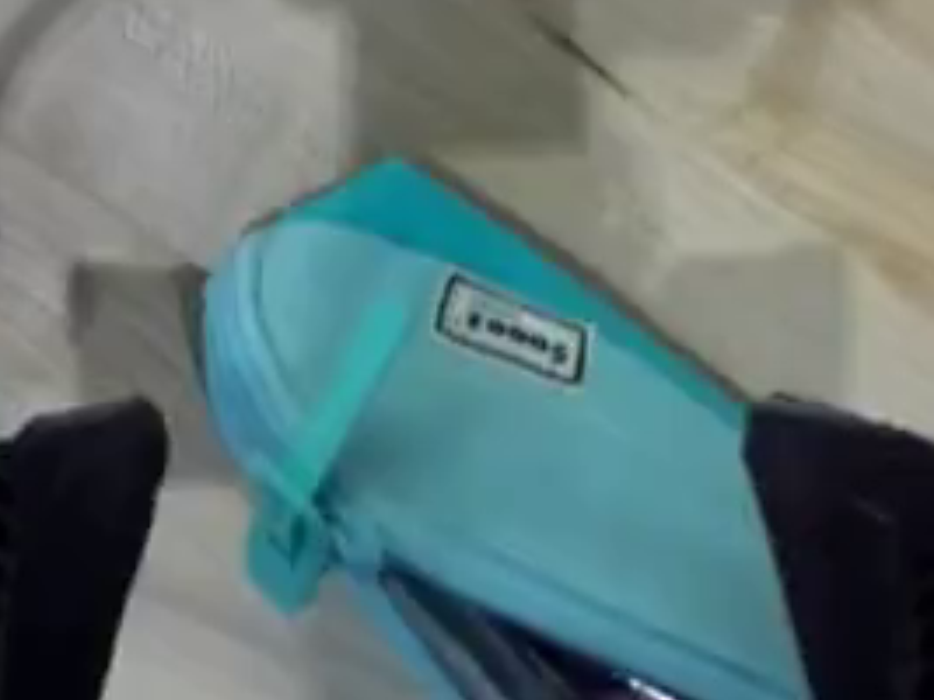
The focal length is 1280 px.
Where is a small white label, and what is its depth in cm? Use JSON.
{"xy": [487, 323], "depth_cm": 26.0}
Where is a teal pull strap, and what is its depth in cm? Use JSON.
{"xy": [285, 554], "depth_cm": 20.8}
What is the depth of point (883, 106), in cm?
30.5
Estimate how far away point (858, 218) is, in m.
0.31
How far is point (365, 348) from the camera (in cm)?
24.3
